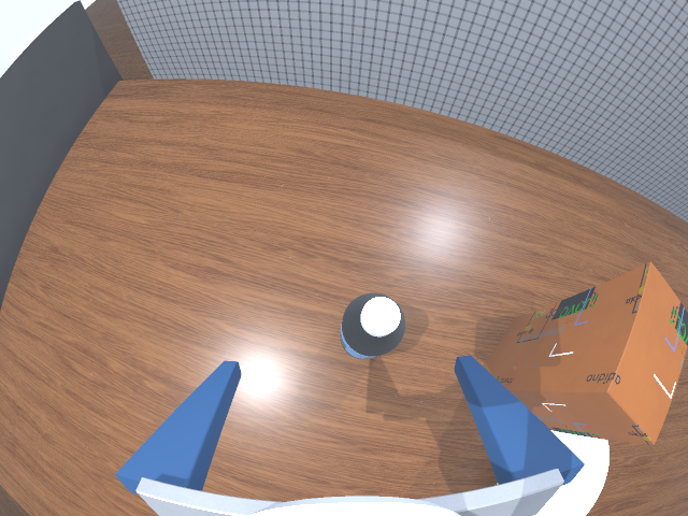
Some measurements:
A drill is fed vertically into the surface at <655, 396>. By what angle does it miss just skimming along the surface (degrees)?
90 degrees
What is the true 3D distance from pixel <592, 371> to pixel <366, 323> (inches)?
6.9 in
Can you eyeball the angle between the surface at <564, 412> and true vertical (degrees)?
0 degrees
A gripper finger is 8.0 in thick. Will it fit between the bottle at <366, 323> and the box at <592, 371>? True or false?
false
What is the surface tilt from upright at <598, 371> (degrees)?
0 degrees
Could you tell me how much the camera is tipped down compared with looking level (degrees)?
70 degrees
